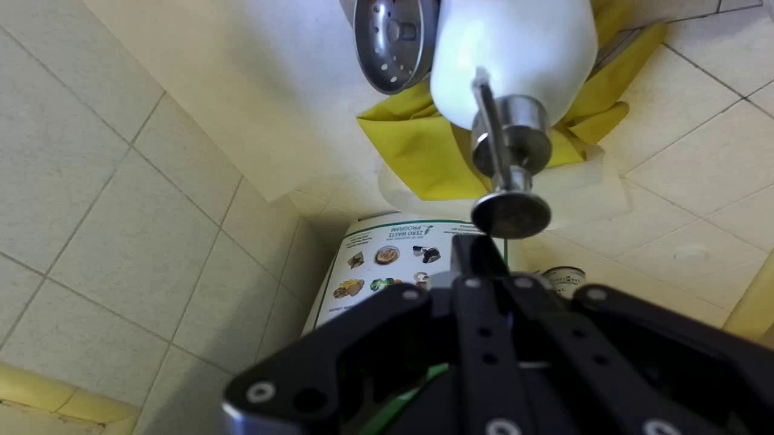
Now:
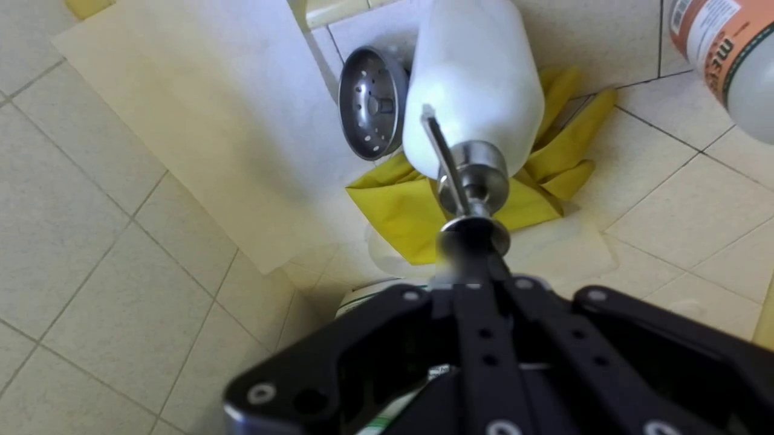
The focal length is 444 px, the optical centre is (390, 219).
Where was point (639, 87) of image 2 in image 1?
[692, 22]
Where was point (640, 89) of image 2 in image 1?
[693, 24]
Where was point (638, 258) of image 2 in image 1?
[653, 203]
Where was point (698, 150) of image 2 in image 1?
[742, 96]
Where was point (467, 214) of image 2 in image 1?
[507, 187]
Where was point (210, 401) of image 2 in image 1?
[220, 326]
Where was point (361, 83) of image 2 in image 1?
[380, 2]
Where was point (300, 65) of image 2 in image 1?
out of view
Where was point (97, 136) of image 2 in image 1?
[85, 52]
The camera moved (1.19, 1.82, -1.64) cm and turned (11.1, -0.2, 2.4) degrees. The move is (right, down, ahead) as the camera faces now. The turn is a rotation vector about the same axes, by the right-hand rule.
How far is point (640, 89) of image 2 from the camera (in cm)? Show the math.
Match in image 1: (693, 24)
Lens distortion: small
Corrected for the turn = (693, 24) rotated by (-11.1, 0.2, -2.4) degrees = (670, 108)
Parallax in x = 670 − 640 = 30 px
Pixels from centre = 670 − 390 = 280 px
Depth = (focal length × move right − pixels from centre × move ahead) ÷ parallax = (444 × 1.19 − 280 × (-1.64)) ÷ 30 = (528.36 − (-459.2)) ÷ 30 = 987.56 ÷ 30 = 32.9 cm
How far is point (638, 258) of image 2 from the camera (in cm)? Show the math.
Match in image 1: (653, 203)
Lens distortion: small
Corrected for the turn = (653, 203) rotated by (-11.1, 0.2, -2.4) degrees = (659, 278)
Parallax in x = 659 − 638 = 21 px
Pixels from centre = 659 − 390 = 269 px
Depth = (focal length × move right − pixels from centre × move ahead) ÷ parallax = (444 × 1.19 − 269 × (-1.64)) ÷ 21 = (528.36 − (-441.16)) ÷ 21 = 969.52 ÷ 21 = 46.2 cm
